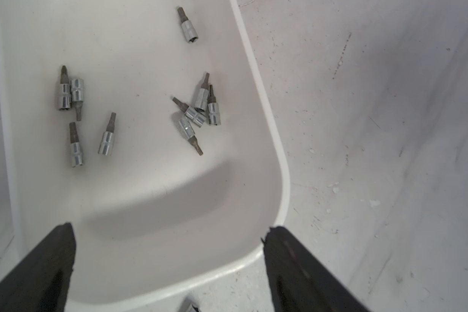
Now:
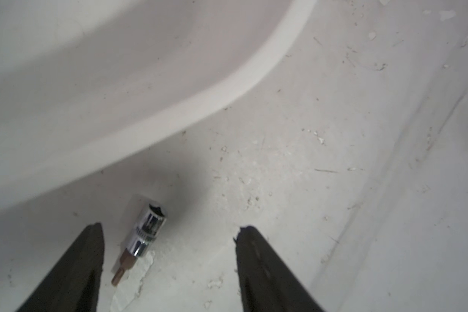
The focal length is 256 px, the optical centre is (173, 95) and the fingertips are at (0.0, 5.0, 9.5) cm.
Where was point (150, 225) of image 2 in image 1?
out of view
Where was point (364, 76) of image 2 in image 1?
[325, 236]
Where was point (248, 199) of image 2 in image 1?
[252, 311]
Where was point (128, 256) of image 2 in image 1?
out of view
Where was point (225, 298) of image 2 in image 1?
out of view
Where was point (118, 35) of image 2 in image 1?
[184, 196]
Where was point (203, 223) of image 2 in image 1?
out of view
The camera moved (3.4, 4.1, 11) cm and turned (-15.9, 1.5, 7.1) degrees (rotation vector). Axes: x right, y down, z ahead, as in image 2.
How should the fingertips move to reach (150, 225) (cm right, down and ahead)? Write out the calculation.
Match in image 1: out of view, so can't triangulate
Depth by eye: about 11.3 cm
Right of the camera: about -1.0 cm
Down from the camera: about 5.4 cm
From the fingertips = (right, down, depth) - fingertips = (-1.0, 5.4, 11.3) - (0.0, 5.0, 9.5) = (-1.0, 0.4, 1.8) cm
Is that point where the fingertips would close? maybe
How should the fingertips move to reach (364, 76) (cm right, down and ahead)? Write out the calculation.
Match in image 1: (325, 236)
Lens distortion: small, but non-square pixels can throw off triangulation
Depth by eye: about 13.1 cm
Right of the camera = (x - centre x) * depth / focal length = (364 - 173) * 13.1 / 256 = 9.8 cm
Down from the camera = (y - centre y) * depth / focal length = (76 - 95) * 13.1 / 256 = -1.0 cm
From the fingertips = (right, down, depth) - fingertips = (9.8, -1.0, 13.1) - (0.0, 5.0, 9.5) = (9.8, -6.0, 3.6) cm
Is that point where the fingertips would close? no
